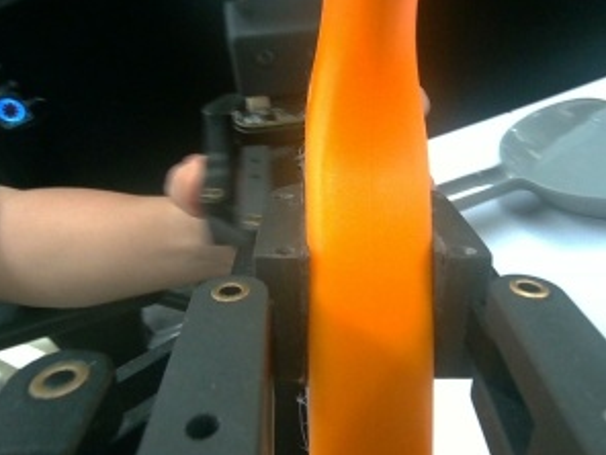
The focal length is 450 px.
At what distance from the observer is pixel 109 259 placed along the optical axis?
0.334 m

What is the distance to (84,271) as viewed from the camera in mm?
338

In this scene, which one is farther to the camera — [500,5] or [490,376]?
[500,5]

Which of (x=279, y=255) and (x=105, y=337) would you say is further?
(x=105, y=337)

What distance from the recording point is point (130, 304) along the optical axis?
1.215 ft

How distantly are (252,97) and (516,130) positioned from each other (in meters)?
0.281

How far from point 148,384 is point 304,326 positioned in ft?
0.089

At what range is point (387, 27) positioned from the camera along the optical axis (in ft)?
0.241

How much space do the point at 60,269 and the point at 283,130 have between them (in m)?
0.249

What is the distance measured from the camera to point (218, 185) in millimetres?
154

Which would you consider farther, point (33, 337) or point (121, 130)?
point (121, 130)

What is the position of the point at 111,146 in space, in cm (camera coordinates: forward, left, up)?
(106.3, 44.9, 19.1)

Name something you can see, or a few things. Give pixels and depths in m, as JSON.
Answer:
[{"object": "handle", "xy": [369, 187], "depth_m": 0.074}]

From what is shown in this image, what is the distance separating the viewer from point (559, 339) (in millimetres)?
60

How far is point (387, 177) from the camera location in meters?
0.075

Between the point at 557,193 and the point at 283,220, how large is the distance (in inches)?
10.50

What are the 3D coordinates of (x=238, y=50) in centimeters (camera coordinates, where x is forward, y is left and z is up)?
(16.5, 2.4, 6.5)

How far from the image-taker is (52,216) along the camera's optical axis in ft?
1.117
